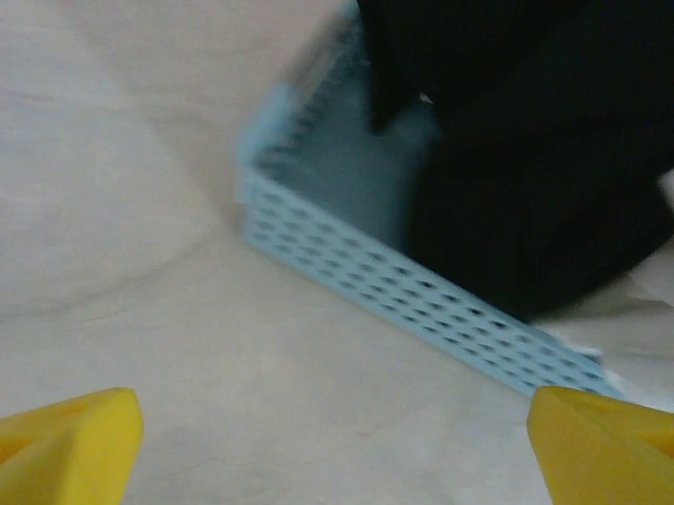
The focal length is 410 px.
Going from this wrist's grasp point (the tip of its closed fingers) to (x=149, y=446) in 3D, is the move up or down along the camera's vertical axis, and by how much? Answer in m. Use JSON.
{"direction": "down", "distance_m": 0.061}

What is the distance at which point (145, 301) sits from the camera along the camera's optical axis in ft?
0.761

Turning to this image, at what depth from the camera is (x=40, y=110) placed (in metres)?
0.259

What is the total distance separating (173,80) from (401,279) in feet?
0.738

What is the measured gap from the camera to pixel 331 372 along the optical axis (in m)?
0.247

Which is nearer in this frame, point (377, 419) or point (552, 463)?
point (552, 463)

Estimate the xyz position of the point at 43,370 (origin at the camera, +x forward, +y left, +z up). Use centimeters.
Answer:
(20.3, 14.3, -5.8)

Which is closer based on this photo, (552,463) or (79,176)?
(552,463)

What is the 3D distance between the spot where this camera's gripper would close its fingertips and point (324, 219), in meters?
0.115

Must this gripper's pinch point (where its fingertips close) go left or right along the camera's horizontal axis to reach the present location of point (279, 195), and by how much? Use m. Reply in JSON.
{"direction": "left", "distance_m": 0.025}

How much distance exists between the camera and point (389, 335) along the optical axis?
0.269 meters

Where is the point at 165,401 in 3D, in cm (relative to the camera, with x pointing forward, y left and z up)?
(21.4, 8.6, -7.7)

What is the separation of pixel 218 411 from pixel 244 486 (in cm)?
3.9

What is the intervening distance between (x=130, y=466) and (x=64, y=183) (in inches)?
8.38

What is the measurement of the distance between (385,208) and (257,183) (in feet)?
0.416

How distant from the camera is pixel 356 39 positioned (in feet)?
0.979

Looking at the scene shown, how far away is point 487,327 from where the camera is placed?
21.5cm

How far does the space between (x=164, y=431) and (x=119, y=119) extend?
0.200 m

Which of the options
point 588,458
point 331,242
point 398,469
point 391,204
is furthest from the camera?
point 391,204

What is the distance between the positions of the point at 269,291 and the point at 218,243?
44 mm

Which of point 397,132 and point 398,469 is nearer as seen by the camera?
point 398,469

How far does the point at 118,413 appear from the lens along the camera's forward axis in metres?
0.085

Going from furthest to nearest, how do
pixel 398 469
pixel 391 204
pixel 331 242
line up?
pixel 391 204
pixel 398 469
pixel 331 242

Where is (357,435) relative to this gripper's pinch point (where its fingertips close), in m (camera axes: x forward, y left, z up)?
(0.144, -0.014, -0.069)

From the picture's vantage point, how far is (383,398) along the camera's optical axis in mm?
251

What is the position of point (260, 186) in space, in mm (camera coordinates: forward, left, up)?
(196, 33, 32)

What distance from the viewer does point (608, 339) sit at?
0.170 meters
